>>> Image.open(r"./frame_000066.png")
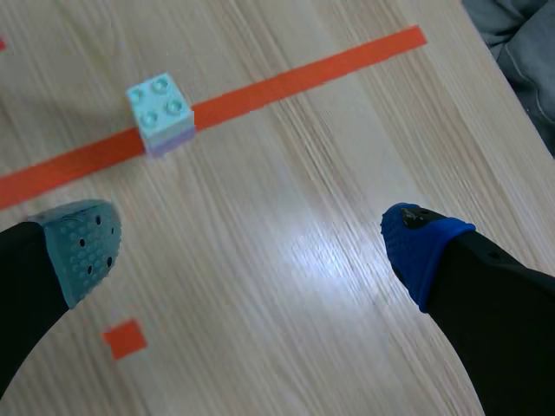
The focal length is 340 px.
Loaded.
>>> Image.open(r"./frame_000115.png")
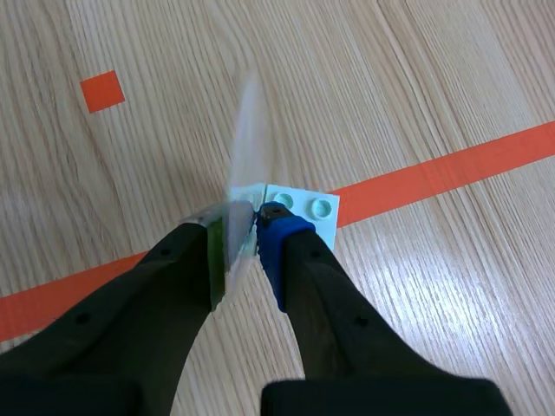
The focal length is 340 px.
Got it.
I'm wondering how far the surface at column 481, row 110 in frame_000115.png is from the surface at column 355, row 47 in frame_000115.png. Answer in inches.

roughly 3.8 inches

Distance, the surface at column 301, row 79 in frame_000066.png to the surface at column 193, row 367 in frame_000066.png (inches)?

My estimate is 9.3 inches.

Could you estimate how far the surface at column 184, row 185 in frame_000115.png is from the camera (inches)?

Close to 7.7 inches.

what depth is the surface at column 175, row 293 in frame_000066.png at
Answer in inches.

Depth: 9.1 inches.

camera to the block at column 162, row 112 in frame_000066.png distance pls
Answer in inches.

That's 8.0 inches.

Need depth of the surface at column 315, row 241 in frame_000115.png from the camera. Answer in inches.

3.9 inches, roughly.

